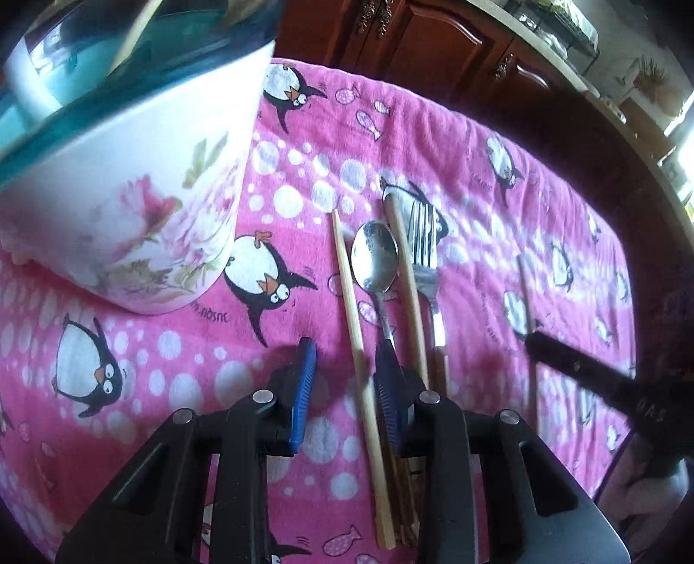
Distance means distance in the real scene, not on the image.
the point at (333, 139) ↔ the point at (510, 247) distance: 16.9 cm
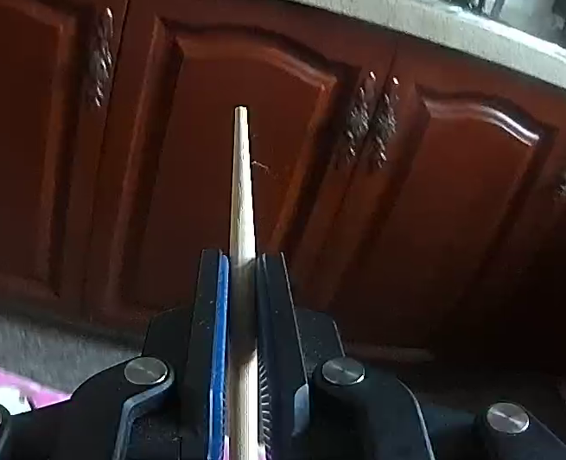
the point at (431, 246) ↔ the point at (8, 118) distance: 76.1 cm
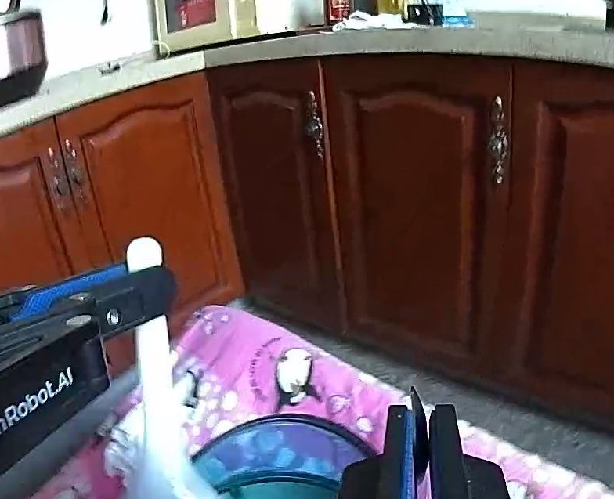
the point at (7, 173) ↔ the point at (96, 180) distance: 22.5 cm
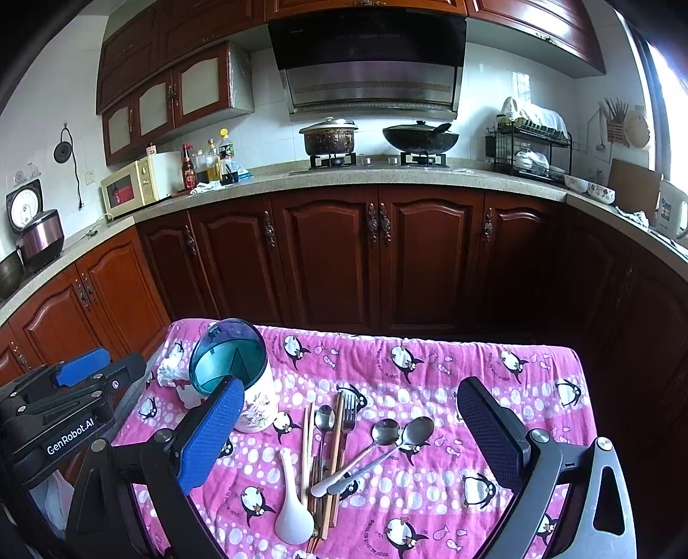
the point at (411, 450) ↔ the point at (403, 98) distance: 145.6 cm
